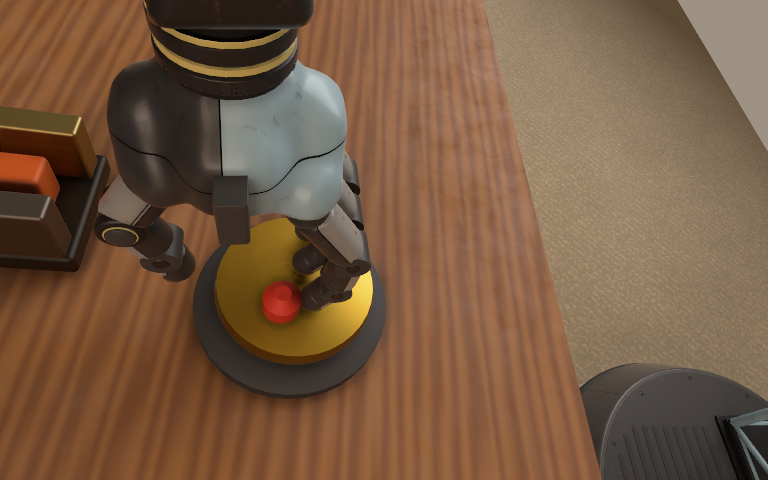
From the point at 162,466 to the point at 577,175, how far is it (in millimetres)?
1615

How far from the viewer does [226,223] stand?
218mm

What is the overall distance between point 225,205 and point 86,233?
0.27 meters

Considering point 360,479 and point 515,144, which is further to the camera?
point 515,144

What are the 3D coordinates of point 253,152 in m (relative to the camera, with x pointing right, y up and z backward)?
(-0.056, 0.038, -0.216)

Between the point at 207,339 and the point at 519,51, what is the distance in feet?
6.38

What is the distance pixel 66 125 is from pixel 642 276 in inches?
60.80

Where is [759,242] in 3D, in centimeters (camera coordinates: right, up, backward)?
(129.5, -0.9, -173.2)

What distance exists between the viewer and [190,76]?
19.6 cm

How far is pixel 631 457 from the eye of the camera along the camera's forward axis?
34.63 inches

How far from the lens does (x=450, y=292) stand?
1.564 ft

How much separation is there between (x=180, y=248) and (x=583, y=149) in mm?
1697

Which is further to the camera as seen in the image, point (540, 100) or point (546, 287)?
point (540, 100)

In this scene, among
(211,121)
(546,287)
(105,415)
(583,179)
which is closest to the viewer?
(211,121)

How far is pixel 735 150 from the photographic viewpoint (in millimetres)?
1994

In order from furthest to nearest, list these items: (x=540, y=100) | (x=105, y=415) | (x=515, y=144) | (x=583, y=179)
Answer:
(x=540, y=100)
(x=583, y=179)
(x=515, y=144)
(x=105, y=415)

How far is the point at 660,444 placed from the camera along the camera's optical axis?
0.91 meters

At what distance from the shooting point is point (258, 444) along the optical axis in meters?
0.37

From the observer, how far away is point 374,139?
22.04 inches

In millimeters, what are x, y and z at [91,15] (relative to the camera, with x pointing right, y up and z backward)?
(-326, 250, -559)

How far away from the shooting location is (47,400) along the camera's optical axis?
352mm

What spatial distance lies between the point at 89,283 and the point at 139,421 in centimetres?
12.1

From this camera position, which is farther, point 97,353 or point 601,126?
point 601,126
